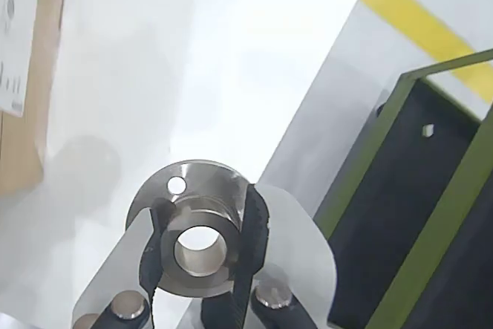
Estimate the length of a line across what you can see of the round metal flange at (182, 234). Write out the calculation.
Real size ≈ 5.2 cm
Endpoints: (175, 293), (192, 161)
Size in the image = √((192 - 175)² + (293 - 161)²) = 133 px
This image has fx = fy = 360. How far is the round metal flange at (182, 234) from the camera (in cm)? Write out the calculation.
Depth = focal length · real size / size in the image = 360 · 5.2 / 133 = 14.1 cm
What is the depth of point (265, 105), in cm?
33.3
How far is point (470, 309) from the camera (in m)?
0.644
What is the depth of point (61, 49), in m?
0.300
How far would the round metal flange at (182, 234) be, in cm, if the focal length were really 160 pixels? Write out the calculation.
Depth = focal length · real size / size in the image = 160 · 5.2 / 133 = 6.3 cm
